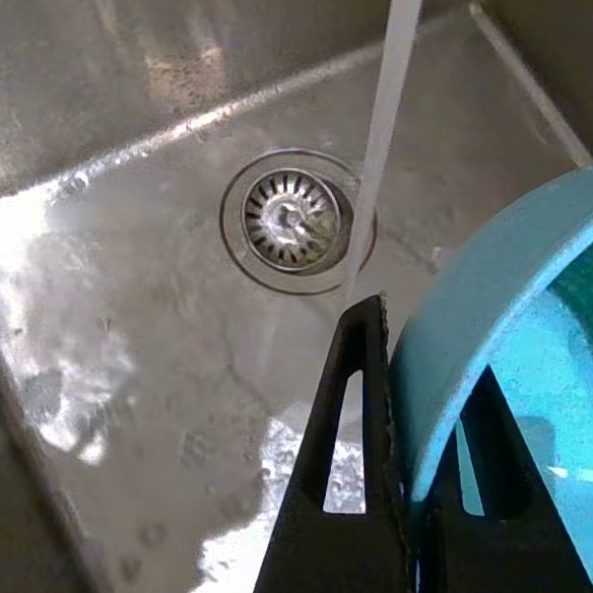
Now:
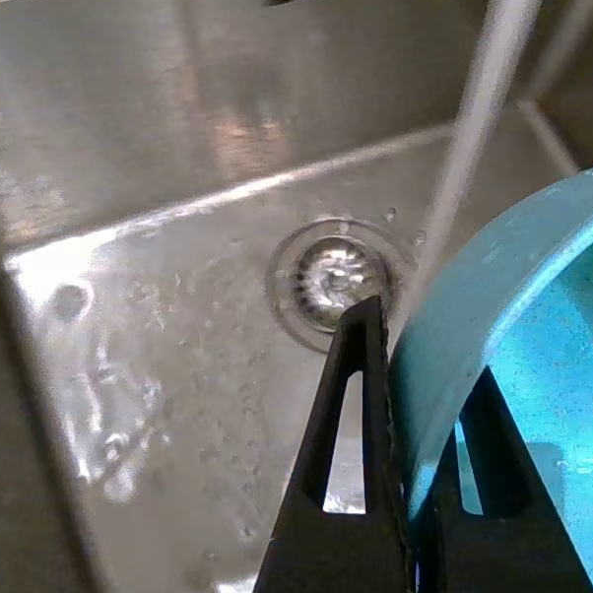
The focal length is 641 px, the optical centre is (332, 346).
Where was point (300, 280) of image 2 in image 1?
[255, 219]
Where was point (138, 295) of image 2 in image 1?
[86, 254]
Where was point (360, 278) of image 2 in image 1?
[314, 211]
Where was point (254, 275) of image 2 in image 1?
[207, 219]
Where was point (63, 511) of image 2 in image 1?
[32, 484]
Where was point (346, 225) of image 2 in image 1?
[295, 156]
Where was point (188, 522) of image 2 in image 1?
[163, 481]
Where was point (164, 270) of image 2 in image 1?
[107, 223]
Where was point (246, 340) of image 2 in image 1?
[203, 288]
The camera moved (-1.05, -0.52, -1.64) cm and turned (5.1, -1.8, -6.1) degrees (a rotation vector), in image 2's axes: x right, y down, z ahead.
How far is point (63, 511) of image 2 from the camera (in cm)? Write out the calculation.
Same point in image 1: (32, 484)
Lens distortion: small
With the camera's turn undone = (32, 484) rotated by (-5.1, 1.8, 6.1) degrees = (34, 510)
Disparity in x = 34 - 63 = -29 px
Pixels from centre = 34 - 332 = -298 px
Depth = (focal length × move right - pixels from centre × move ahead) / disparity = (641 × (-1.05) - (-298) × (-1.64)) / (-29) = (-673.05 - 488.72) / (-29) = -1161.77 / (-29) = 40.1 cm
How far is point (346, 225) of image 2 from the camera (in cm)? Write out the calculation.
Same point in image 1: (295, 156)
Lens distortion: small
With the camera's turn undone = (295, 156) rotated by (-5.1, 1.8, 6.1) degrees = (333, 215)
Disparity in x = 333 - 346 = -13 px
Pixels from centre = 333 - 332 = 1 px
Depth = (focal length × move right - pixels from centre × move ahead) / disparity = (641 × (-1.05) - 1 × (-1.64)) / (-13) = (-673.05 - (-1.64)) / (-13) = -671.41 / (-13) = 51.6 cm
